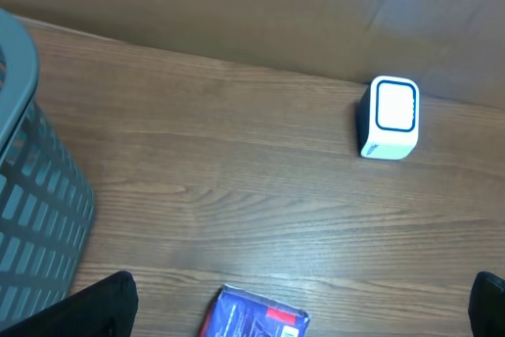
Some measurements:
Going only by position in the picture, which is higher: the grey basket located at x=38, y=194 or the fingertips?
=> the grey basket located at x=38, y=194
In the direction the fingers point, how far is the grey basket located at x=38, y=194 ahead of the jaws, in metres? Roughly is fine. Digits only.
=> 0.18
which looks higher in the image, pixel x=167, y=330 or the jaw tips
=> the jaw tips
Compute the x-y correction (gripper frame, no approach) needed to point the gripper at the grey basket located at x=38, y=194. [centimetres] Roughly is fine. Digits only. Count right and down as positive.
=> (-24, 7)
